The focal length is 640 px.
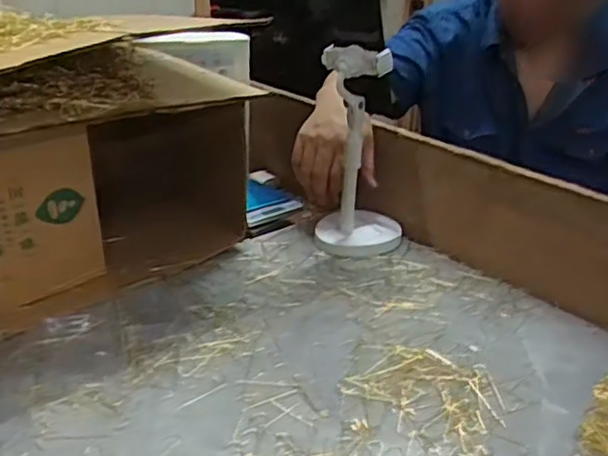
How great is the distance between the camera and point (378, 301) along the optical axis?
764 mm

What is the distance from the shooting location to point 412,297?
0.779m

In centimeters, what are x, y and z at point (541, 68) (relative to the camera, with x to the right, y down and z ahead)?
(47.5, -31.9, 127.5)

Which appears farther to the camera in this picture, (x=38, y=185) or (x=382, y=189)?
(x=382, y=189)

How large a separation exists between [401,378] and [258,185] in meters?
0.616

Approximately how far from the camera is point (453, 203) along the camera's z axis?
2.974 ft

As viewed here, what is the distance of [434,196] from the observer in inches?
36.27

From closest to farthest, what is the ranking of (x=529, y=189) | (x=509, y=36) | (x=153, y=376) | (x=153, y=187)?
(x=153, y=376) → (x=529, y=189) → (x=153, y=187) → (x=509, y=36)

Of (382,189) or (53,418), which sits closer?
(53,418)

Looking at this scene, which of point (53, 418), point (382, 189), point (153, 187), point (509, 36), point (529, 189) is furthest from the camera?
point (509, 36)

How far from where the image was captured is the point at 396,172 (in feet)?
3.077

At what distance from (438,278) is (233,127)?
32.9 cm

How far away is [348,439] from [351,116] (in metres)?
0.440

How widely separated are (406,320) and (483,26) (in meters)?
0.802

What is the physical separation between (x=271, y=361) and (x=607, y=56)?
1016 millimetres

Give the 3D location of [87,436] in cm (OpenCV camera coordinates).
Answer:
(-18.5, 17.8, 54.3)

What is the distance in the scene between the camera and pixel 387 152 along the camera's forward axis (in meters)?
0.933

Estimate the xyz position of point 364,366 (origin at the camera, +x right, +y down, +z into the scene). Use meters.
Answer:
(0.062, 0.140, 0.648)

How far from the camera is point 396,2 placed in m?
1.824

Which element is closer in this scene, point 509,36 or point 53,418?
point 53,418

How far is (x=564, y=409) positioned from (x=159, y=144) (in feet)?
2.450

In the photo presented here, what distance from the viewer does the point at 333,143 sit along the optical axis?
0.877 meters

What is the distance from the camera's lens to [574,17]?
116.8 centimetres
